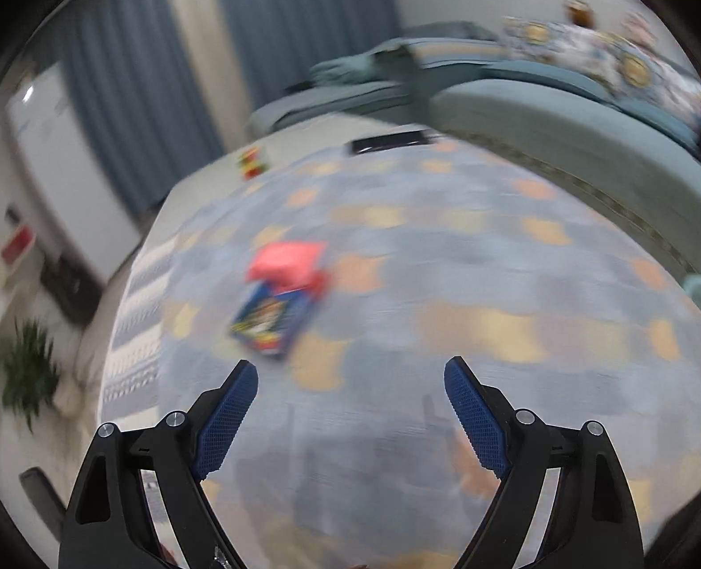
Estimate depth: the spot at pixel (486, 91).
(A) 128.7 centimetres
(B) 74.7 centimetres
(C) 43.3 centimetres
(B)
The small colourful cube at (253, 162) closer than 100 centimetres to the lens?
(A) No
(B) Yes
(B)
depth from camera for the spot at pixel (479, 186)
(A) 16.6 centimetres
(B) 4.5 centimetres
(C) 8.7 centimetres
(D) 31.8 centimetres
(D)
